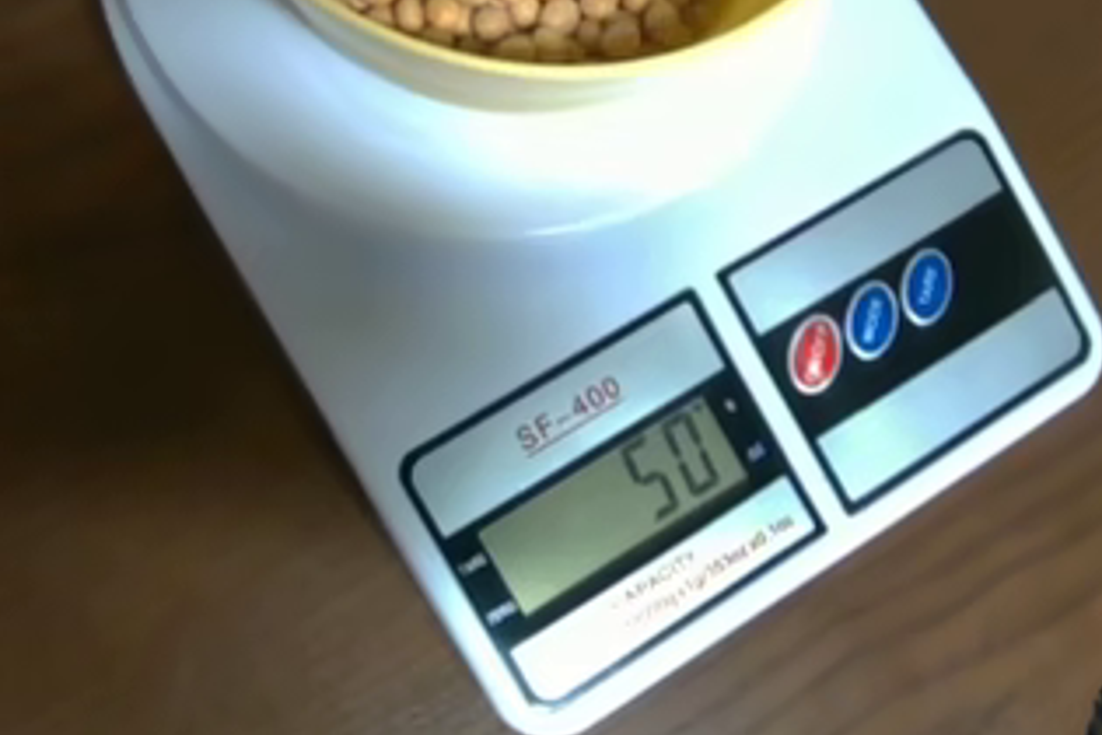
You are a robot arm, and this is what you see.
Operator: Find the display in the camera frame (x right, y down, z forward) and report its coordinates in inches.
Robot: (1.0, 0.7, 8.7)
